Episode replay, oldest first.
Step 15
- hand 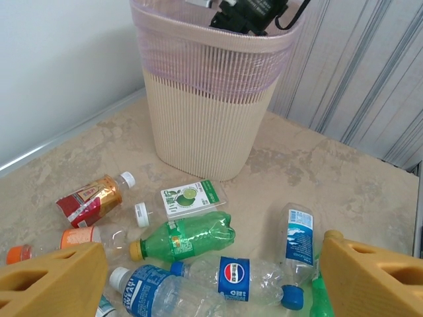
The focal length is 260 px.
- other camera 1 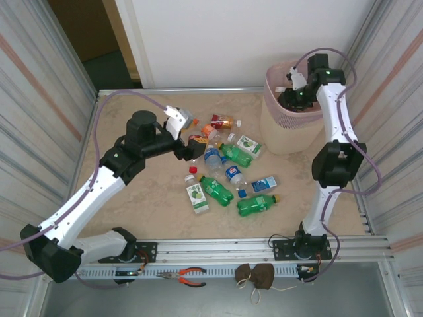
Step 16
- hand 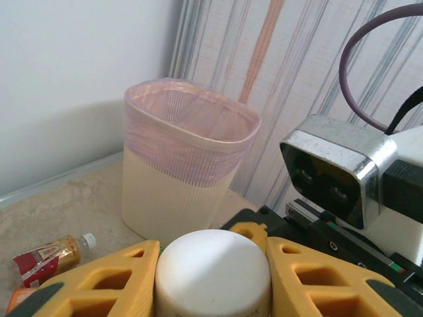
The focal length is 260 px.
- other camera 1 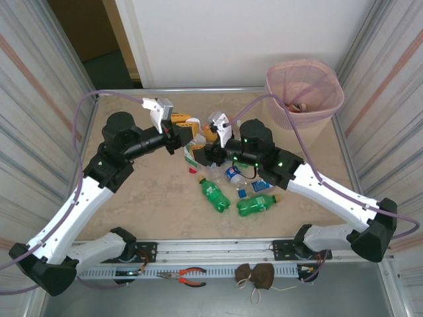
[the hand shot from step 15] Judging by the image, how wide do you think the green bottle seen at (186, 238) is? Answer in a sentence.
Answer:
I'd estimate 5.7 cm.
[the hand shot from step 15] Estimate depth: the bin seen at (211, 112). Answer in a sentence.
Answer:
It's 40.5 cm away.
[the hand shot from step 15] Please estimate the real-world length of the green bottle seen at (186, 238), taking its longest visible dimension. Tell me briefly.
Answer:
Around 15.7 cm, longest side.
